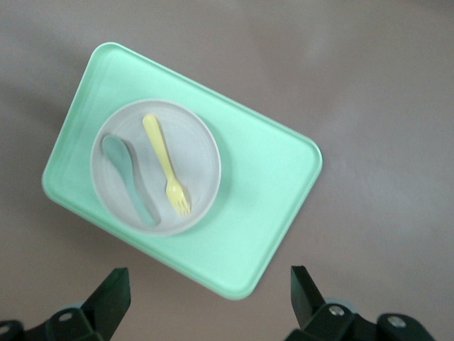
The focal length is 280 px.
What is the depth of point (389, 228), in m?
0.388
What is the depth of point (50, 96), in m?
0.432
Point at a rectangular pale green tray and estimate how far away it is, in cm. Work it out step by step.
Location: (272, 163)
Edge pixels: (68, 113), (287, 229)
Size in pixels = sqrt((287 - 68)^2 + (229 - 113)^2) = 248 px
Real size ≈ 37.6 cm
Depth = focal length * real size / size in pixels = 280 * 37.6 / 248 = 42.5 cm
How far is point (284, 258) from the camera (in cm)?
41.0
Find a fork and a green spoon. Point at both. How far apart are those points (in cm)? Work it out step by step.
Fork: pixel (174, 190), depth ≈ 41.1 cm
Green spoon: pixel (115, 150), depth ≈ 39.8 cm
Difference across the image ≈ 10.0 cm
Depth difference = 41.1 - 39.8 = 1.3 cm
Total distance = sqrt(difference across the image^2 + depth difference^2) = sqrt(10.0^2 + 1.3^2) = 10.1 cm
